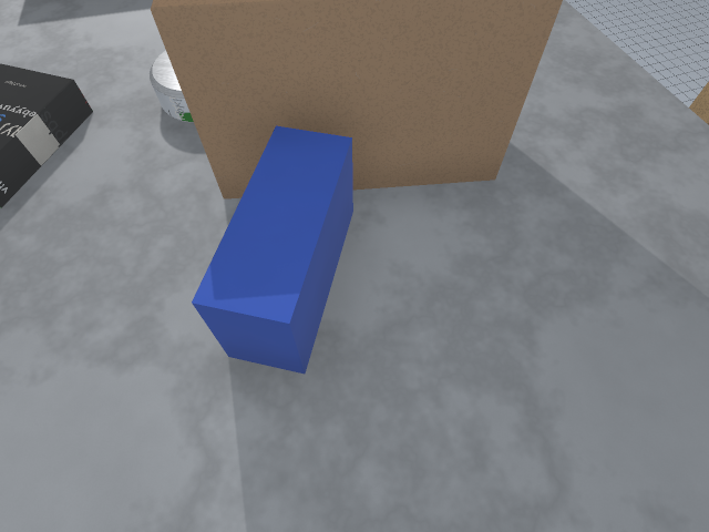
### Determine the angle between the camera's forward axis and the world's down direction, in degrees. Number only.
32

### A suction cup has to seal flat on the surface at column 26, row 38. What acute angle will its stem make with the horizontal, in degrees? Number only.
90

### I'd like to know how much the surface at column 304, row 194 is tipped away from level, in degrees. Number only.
0

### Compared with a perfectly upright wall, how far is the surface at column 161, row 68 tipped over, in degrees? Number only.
90

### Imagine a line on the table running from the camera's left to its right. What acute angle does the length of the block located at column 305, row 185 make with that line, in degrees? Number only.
77

